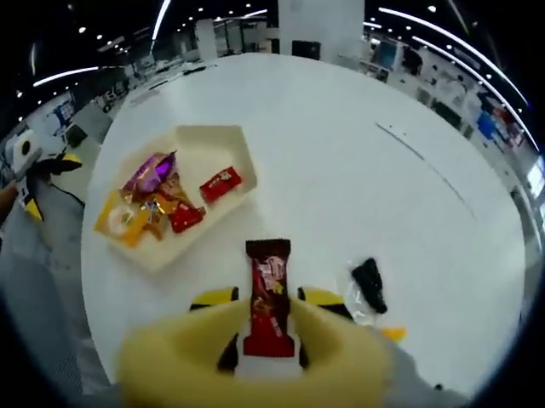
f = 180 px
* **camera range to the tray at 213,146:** 235mm
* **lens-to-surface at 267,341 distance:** 88mm
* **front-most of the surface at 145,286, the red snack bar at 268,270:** The red snack bar at 268,270
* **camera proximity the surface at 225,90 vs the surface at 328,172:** The surface at 328,172
